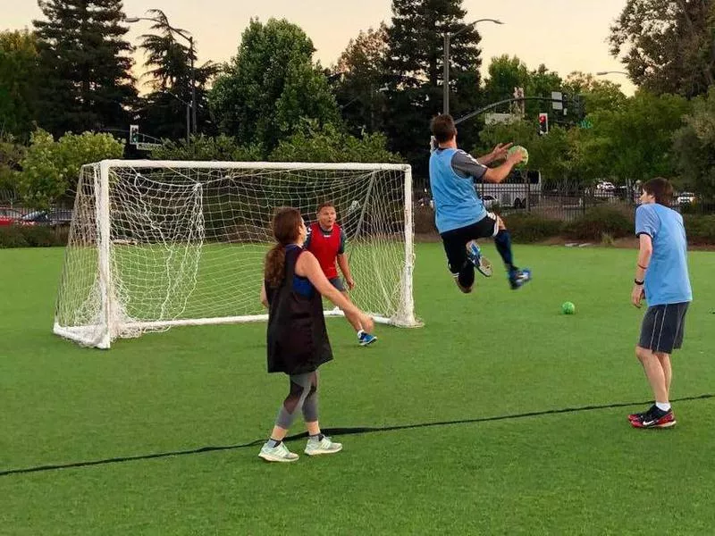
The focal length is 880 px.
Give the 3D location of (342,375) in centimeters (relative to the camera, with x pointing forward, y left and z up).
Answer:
(934, 16, -115)

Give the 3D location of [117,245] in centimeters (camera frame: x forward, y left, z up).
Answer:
(1471, 403, 38)

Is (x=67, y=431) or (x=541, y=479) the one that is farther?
(x=67, y=431)

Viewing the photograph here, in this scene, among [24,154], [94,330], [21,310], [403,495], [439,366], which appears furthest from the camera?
[24,154]

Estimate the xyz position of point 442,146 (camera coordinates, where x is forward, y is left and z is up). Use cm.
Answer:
(731, -71, 101)

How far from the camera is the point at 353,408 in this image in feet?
25.6

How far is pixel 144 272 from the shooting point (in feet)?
58.9

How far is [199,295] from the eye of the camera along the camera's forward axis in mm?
17547

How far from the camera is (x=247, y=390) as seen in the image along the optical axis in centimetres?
859

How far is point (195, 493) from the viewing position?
17.7 ft

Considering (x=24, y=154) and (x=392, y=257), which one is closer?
(x=392, y=257)

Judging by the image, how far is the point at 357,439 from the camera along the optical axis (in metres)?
6.66

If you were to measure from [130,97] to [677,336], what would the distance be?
66.4m

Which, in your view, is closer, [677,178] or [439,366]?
[439,366]

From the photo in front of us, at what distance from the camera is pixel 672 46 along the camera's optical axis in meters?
44.6

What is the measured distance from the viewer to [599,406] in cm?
768

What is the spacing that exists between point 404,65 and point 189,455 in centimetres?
5788

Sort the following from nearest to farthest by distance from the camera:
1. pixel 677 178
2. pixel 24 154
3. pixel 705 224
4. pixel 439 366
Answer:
pixel 439 366 → pixel 705 224 → pixel 677 178 → pixel 24 154

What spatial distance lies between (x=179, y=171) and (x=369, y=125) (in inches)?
1692

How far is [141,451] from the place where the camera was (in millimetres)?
6391

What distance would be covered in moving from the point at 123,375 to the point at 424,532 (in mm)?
5560

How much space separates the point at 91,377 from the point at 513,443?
194 inches

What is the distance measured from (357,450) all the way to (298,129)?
4016cm
